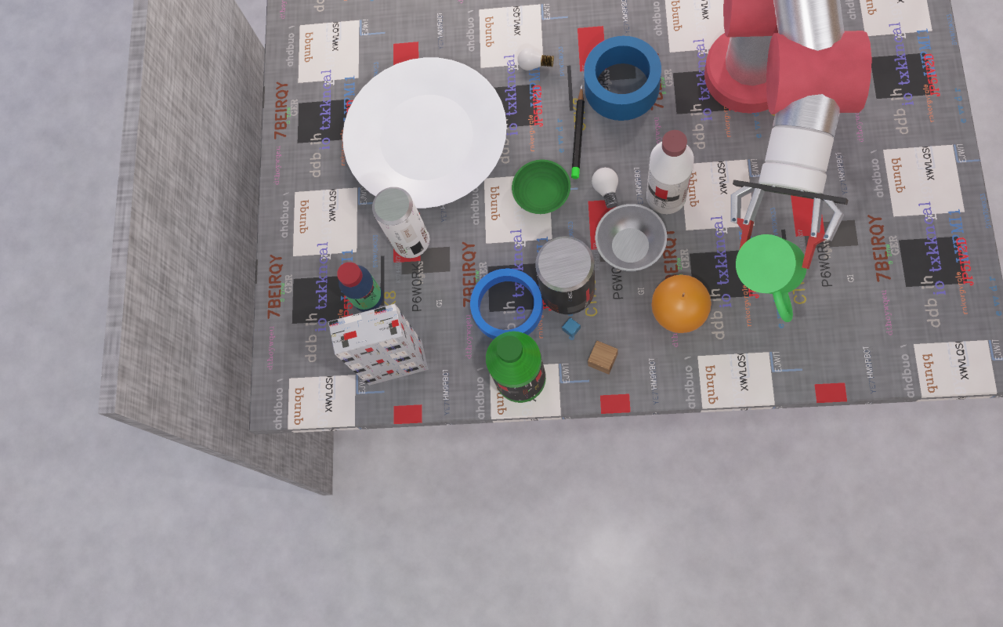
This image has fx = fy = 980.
measured distance the block at x=571, y=327 to the pencil at x=577, y=135:
0.28 m
measured distance the spot at pixel x=763, y=184 to the mug at x=772, y=269:
0.11 m
measured distance the spot at pixel x=809, y=117 to the bottle at x=516, y=366:
0.45 m
measured distance the spot at pixel x=523, y=184 to the spot at pixel x=334, y=132:
0.29 m
measured distance the spot at pixel x=694, y=529 to the spot at pixel x=360, y=104:
1.06 m
depth at the spot at pixel x=809, y=117:
1.13 m
